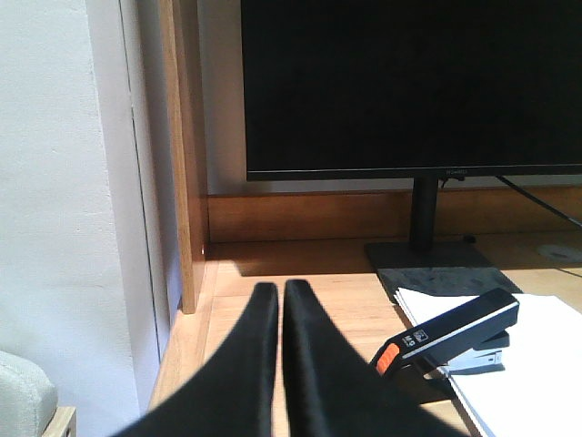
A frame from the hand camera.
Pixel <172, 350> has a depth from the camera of 0.499 meters.
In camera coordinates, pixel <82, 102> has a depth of 0.468 meters.
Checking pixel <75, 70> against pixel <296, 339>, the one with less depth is pixel <296, 339>.
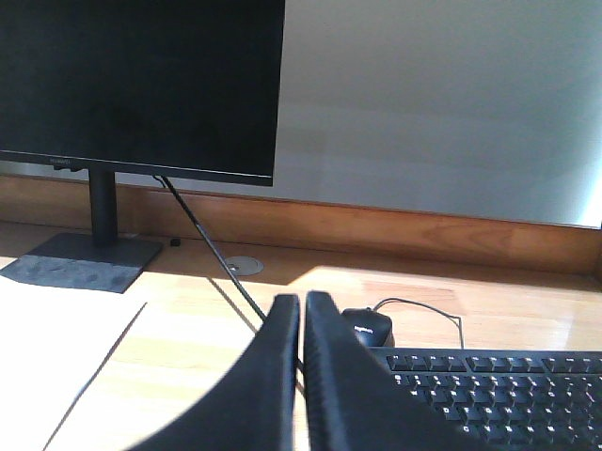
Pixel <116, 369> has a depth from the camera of 0.447 meters.
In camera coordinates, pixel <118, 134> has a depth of 0.585 meters.
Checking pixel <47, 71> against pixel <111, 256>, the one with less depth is pixel <47, 71>.
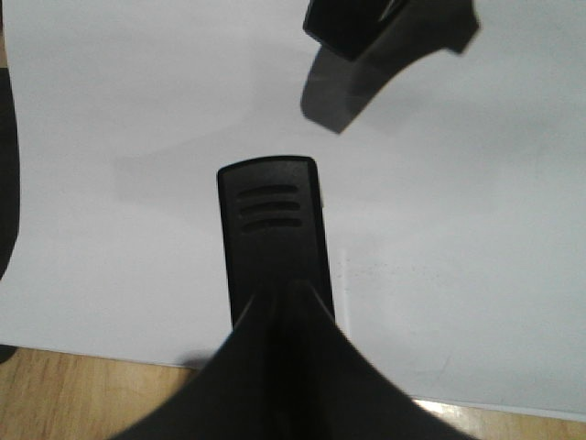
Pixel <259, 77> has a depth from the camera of 0.254 meters.
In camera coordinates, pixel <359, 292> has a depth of 0.205 meters.
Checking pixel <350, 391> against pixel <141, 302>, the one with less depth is pixel <350, 391>.
